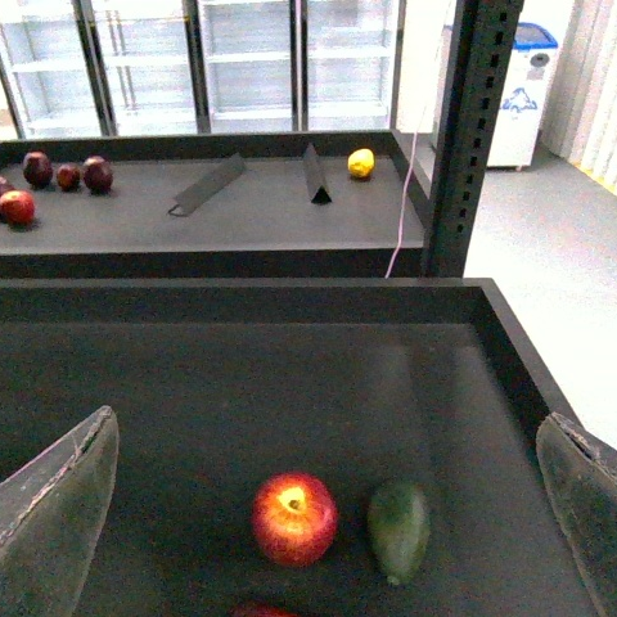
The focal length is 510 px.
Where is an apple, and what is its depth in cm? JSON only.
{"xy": [296, 519], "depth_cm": 45.5}
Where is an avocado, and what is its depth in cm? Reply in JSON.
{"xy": [400, 530], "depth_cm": 46.7}
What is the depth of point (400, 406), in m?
0.656
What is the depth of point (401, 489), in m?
0.503
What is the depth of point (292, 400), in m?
0.671
